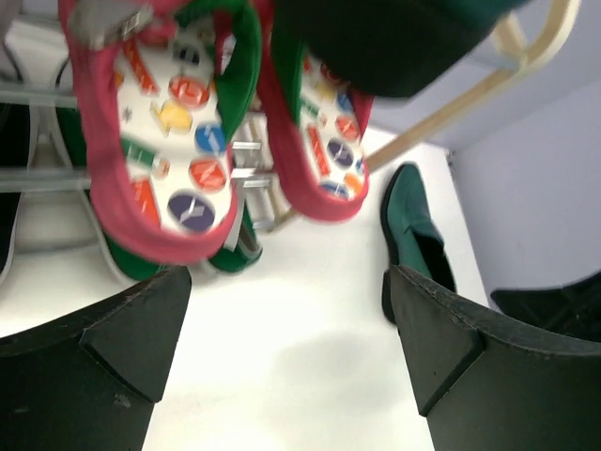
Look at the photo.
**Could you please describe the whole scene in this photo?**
Two dark gripper fingers reach in from the bottom of the view, towards a rack with metal bars holding footwear in red and green with colourful patterned insoles. A dark green shoe or slipper lies on the white surface to the right. A plain pale wall is visible behind it.

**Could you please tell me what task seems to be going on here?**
Probably tidying footwear on a rack

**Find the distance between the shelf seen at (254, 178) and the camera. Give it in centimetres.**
29.4 centimetres.

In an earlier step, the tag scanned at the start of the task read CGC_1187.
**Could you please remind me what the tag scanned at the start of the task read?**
CGC_1187

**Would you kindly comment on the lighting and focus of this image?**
Brightly lit, slightly soft focus

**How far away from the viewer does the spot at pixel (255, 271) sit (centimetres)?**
48.1 centimetres.

